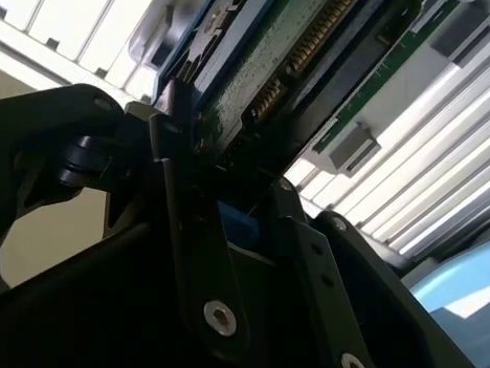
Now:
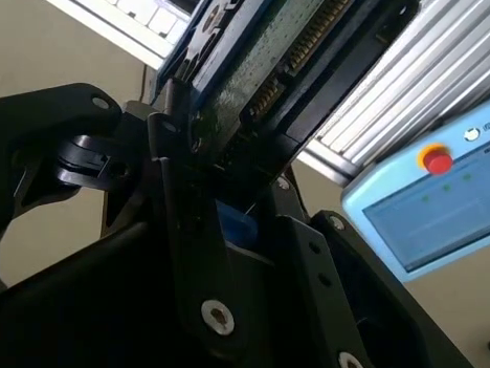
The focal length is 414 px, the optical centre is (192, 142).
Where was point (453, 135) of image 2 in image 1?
out of view
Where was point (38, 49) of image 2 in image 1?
hidden
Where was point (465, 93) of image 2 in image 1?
out of view
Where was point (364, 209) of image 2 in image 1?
hidden
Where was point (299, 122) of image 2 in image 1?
moved
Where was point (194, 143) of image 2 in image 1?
moved
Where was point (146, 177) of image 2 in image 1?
on the gripper
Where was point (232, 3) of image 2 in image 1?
moved
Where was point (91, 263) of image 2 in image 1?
on the gripper
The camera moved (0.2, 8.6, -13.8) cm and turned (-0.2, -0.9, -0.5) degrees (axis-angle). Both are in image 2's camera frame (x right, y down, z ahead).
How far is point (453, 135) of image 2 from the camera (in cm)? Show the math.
Same point in image 1: out of view, so can't triangulate
Estimated depth ~ 48.4 cm
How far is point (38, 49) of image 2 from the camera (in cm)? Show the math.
Same point in image 1: hidden, so can't triangulate
Estimated depth ~ 131.1 cm
